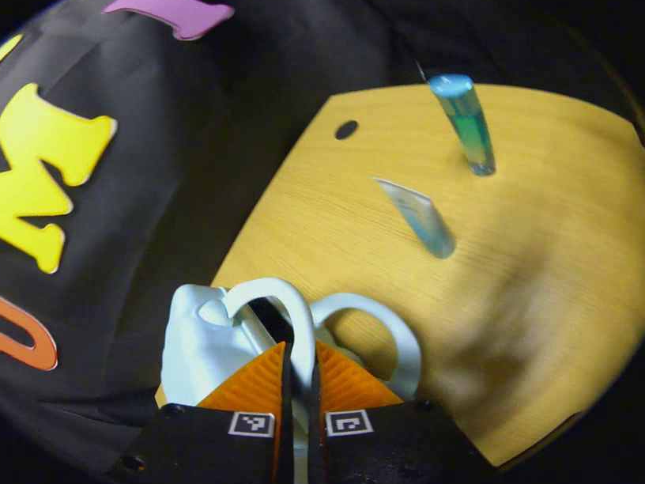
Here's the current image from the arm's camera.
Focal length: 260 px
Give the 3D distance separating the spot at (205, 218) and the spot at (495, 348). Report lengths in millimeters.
~553 mm

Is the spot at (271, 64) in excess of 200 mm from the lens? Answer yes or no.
yes

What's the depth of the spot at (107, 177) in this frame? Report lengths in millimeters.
~329 mm

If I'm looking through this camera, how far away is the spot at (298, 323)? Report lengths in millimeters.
~131 mm

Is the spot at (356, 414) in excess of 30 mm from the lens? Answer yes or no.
yes

